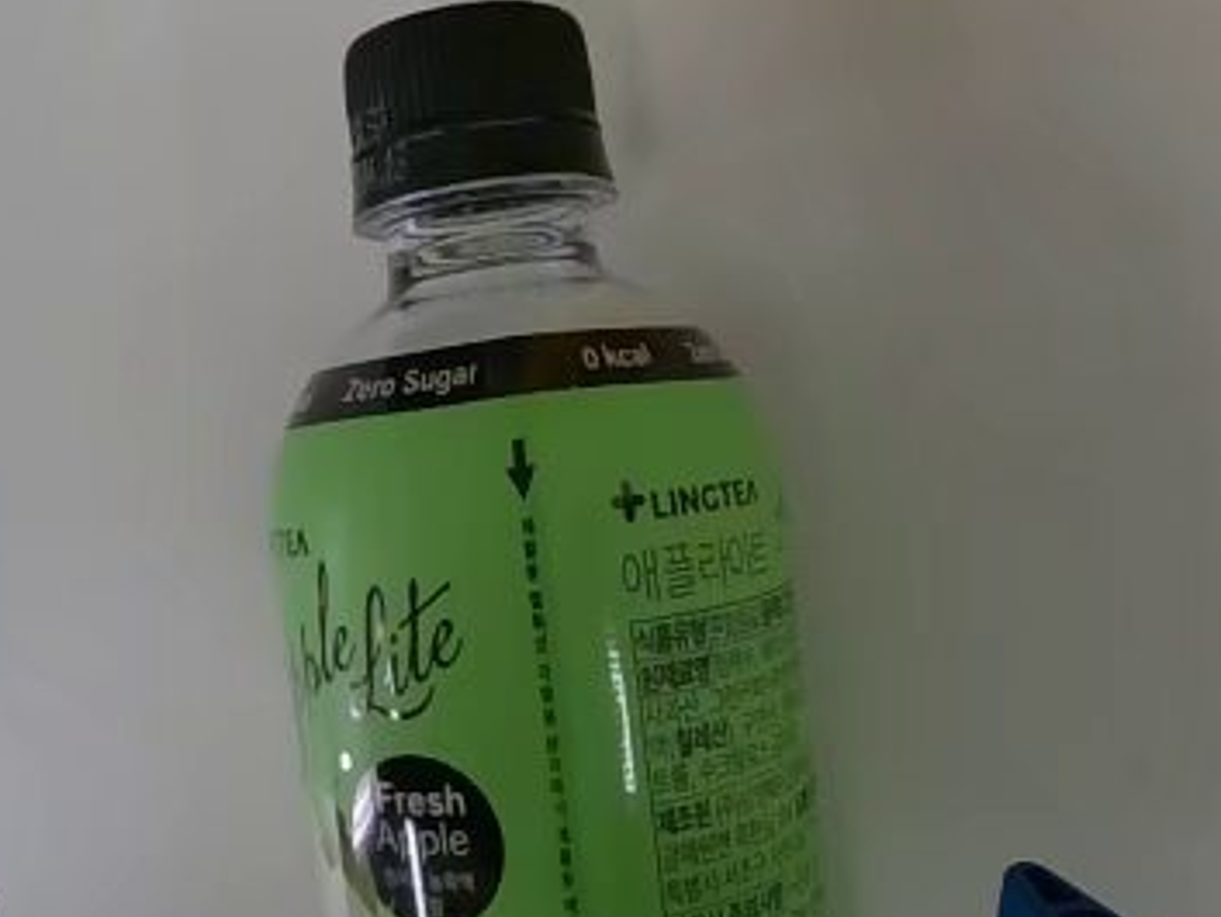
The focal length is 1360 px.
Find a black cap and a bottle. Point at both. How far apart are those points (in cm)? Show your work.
Black cap: pixel (485, 88), depth ≈ 15.4 cm
Bottle: pixel (537, 596), depth ≈ 14.0 cm
Gap across the image ≈ 5.7 cm
Depth gap = 15.4 − 14.0 = 1.4 cm
Total distance = √(gap across the image² + depth gap²) = √(5.7² + 1.4²) = 5.9 cm
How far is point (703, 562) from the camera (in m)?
0.145
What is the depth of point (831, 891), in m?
0.194
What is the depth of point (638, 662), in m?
0.142
